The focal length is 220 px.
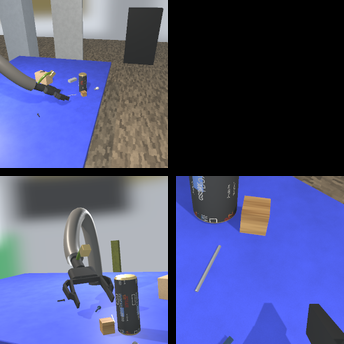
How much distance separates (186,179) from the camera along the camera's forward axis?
299mm

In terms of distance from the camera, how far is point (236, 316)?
0.627ft

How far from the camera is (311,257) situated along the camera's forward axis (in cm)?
24.2

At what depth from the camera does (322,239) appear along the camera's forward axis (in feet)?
0.852

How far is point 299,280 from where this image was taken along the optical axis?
223 millimetres

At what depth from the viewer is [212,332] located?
180 millimetres

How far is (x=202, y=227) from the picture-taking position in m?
0.248

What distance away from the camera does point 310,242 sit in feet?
0.837

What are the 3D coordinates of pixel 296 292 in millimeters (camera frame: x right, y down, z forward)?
(34, 30, 214)

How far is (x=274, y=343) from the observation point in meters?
0.182

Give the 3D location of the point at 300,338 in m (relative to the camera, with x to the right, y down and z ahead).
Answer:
(0.032, 0.064, 0.188)
